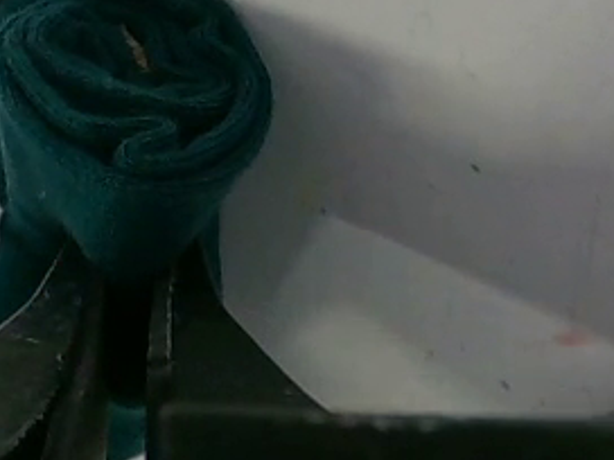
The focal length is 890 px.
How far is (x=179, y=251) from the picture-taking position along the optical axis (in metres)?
0.131

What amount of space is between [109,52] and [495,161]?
0.061 metres

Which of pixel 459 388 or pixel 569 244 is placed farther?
pixel 459 388

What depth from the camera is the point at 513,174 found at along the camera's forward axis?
12.8 cm

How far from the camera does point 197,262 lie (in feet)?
0.409

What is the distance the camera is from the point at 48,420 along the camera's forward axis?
7.3 cm

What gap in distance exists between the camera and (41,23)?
138 mm

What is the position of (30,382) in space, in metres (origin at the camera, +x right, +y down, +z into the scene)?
(-0.026, 0.014, 0.081)

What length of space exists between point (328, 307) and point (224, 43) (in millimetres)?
57

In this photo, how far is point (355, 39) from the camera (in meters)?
0.129

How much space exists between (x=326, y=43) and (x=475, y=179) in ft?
0.095

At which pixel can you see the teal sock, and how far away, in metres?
(120, 107), 0.134 metres

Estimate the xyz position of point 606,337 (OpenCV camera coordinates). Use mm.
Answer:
(42, 15, 137)

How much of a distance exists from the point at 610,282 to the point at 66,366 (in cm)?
7.9

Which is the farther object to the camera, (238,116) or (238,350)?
(238,116)

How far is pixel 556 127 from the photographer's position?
4.72 inches

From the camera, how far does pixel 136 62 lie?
0.139 metres

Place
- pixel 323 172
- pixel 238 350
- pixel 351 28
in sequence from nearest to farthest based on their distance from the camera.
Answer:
pixel 238 350
pixel 351 28
pixel 323 172
